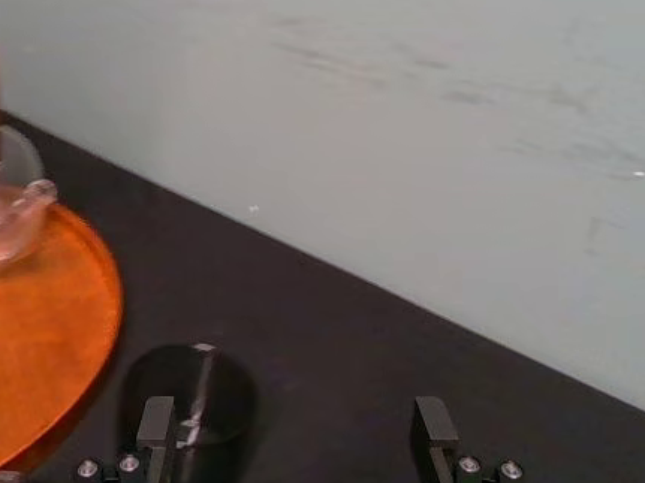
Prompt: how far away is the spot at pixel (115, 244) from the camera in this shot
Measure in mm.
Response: 461

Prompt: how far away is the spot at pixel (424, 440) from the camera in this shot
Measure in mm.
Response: 167

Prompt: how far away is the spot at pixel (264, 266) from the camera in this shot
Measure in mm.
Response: 481

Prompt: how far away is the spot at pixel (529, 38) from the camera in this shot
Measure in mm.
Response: 374

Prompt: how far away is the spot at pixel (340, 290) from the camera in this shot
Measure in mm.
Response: 475

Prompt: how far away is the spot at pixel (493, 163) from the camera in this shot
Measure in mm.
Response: 414

